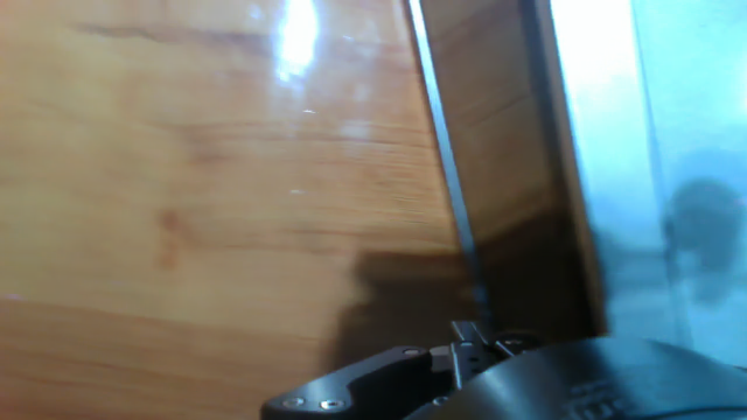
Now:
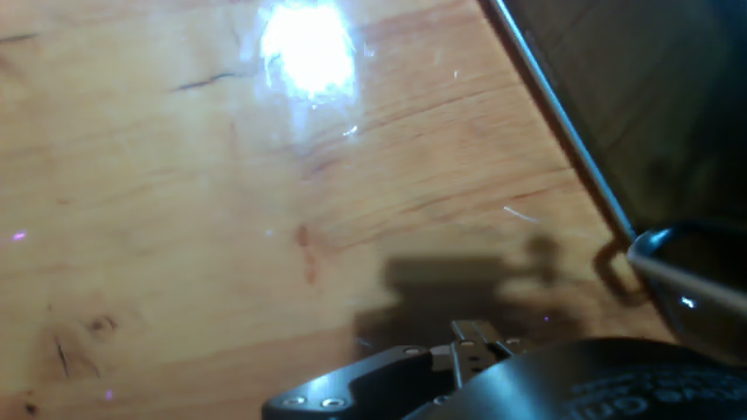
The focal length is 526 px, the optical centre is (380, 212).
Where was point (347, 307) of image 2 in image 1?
[191, 303]
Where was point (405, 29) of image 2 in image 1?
[339, 56]
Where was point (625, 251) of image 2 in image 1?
hidden
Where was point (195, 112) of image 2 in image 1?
[100, 60]
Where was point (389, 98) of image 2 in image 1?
[301, 116]
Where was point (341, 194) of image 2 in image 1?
[222, 191]
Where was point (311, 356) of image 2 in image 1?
[138, 339]
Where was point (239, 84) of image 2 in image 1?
[155, 49]
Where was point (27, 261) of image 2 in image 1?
out of view
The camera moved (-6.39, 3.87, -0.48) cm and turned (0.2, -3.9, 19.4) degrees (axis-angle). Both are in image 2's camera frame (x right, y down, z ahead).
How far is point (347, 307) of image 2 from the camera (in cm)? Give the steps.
Match in image 1: (191, 303)
Lens distortion: small
Corrected for the turn = (191, 303) rotated by (-0.2, 3.9, -19.4) degrees = (270, 354)
Disparity in x = 270 − 347 = -77 px
Pixels from centre = 270 − 380 = -110 px
Depth = (focal length × move right − pixels from centre × move ahead) ÷ disparity = (526 × (-6.39) − (-110) × (-0.48)) ÷ (-77) = (-3361.14 − 52.8) ÷ (-77) = -3413.94 ÷ (-77) = 44.3 cm
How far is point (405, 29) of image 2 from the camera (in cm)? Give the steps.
Match in image 1: (339, 56)
Lens distortion: small
Corrected for the turn = (339, 56) rotated by (-0.2, 3.9, -19.4) degrees = (325, 75)
Disparity in x = 325 − 405 = -80 px
Pixels from centre = 325 − 380 = -55 px
Depth = (focal length × move right − pixels from centre × move ahead) ÷ disparity = (526 × (-6.39) − (-55) × (-0.48)) ÷ (-80) = (-3361.14 − 26.4) ÷ (-80) = -3387.54 ÷ (-80) = 42.3 cm
